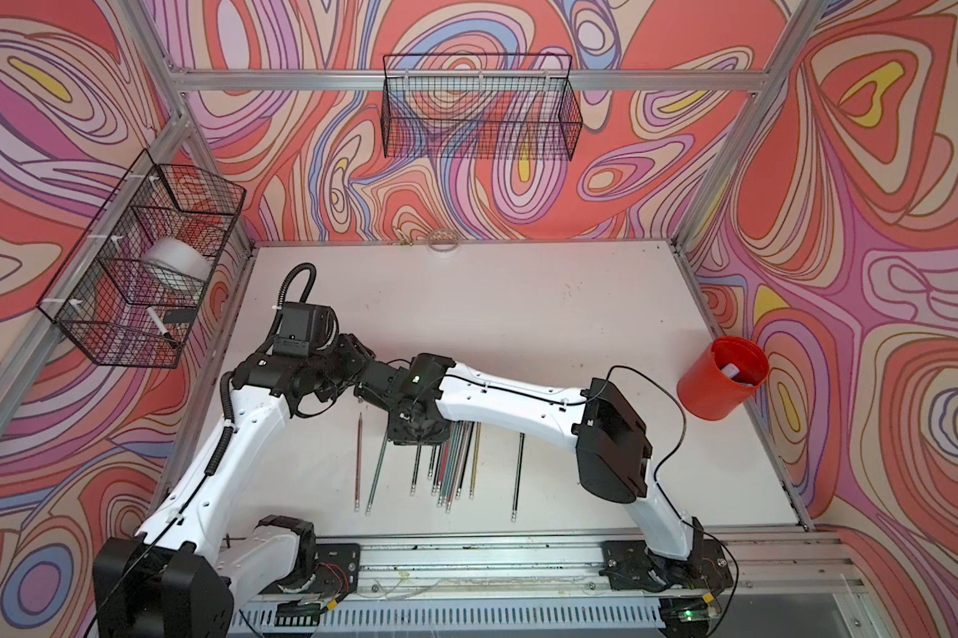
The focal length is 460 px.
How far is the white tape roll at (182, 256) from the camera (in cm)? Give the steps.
Endpoints: (152, 243), (211, 269)
Physical span: about 10.8 cm
Apparent span = sqrt((211 - 152)^2 + (269 - 243)^2) = 64 px
Distance from the camera = focal length * physical span / apparent span = 460 * 10.8 / 64 = 77.6 cm
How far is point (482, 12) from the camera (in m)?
0.848
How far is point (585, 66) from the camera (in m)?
0.922
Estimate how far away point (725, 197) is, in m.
1.076
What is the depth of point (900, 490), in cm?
66.7
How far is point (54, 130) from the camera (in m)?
0.655
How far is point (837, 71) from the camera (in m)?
0.774
